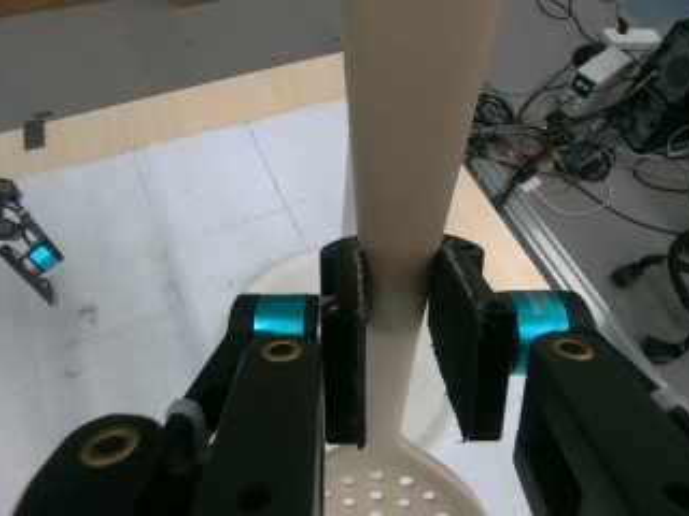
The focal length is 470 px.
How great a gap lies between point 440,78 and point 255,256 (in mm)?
405

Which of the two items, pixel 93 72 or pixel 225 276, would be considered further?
pixel 93 72

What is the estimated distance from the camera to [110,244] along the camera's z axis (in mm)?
452

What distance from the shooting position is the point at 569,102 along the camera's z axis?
58.60 inches

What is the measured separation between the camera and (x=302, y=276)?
43.7 centimetres

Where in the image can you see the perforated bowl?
[399, 489]

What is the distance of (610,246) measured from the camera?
1295mm

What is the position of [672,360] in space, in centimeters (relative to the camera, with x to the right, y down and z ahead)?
(78.5, 24.5, 110.4)

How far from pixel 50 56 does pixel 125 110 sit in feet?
4.129

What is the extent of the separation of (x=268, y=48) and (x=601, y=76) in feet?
3.528

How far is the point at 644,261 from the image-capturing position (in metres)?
1.165

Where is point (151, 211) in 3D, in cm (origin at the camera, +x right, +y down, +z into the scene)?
(-19.4, -4.7, 47.2)

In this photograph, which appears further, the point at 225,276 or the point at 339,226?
the point at 339,226

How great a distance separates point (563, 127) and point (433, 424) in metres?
1.365

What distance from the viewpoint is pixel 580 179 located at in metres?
1.407

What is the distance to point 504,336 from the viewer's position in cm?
7.3

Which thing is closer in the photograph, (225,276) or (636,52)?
(225,276)

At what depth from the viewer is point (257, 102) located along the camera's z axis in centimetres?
58.2
